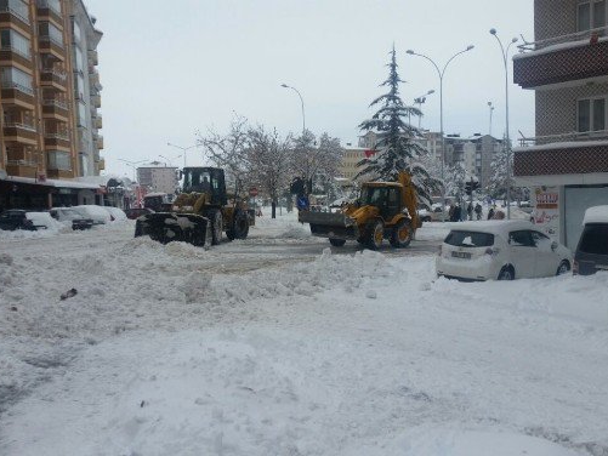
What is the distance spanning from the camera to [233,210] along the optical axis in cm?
2707

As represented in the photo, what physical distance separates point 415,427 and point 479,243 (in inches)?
315

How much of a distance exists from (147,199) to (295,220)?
2131 centimetres

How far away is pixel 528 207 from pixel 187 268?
53.6 metres

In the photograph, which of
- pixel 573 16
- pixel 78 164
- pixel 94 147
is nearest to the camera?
pixel 573 16

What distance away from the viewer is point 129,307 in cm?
1091

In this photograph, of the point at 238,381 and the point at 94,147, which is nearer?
the point at 238,381

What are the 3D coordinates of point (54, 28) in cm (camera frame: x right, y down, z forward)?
(-2361, -1886, 5667)

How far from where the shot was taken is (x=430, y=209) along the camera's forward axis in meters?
43.4

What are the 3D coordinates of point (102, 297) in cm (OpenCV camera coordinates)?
(-385, 133, 1151)

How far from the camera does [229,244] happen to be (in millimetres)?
25600

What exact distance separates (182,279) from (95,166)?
224ft

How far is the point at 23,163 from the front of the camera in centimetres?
4598

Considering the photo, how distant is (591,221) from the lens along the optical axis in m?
11.0

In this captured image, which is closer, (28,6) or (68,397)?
(68,397)

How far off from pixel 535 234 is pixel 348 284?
430 centimetres

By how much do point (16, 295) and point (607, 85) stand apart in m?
18.0

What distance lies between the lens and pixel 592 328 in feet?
30.5

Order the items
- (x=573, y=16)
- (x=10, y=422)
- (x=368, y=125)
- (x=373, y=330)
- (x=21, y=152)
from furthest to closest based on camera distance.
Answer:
(x=21, y=152)
(x=368, y=125)
(x=573, y=16)
(x=373, y=330)
(x=10, y=422)

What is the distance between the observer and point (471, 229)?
13.0 m

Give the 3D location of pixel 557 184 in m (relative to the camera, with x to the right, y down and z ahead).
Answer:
(8.19, -1.39, 20.17)

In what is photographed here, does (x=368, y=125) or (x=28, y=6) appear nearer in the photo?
(x=368, y=125)

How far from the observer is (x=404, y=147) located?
38.4m
